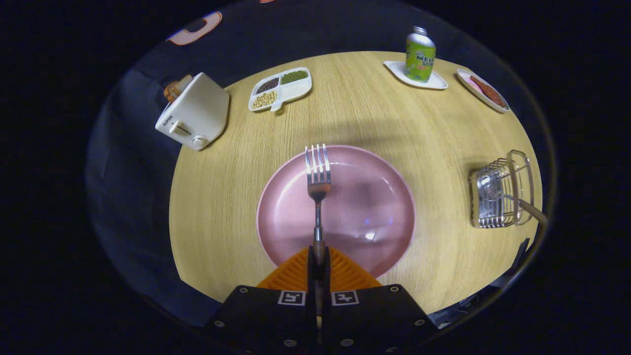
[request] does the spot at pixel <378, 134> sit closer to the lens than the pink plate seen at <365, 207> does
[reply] nope
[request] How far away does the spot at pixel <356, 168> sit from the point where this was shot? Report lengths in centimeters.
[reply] 21.8 centimeters
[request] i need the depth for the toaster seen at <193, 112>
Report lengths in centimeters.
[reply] 22.3 centimeters
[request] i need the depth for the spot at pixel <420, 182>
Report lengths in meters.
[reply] 0.198 meters
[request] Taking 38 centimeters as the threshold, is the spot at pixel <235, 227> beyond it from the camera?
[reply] nope
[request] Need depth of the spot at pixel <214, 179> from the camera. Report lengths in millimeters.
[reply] 301 millimeters
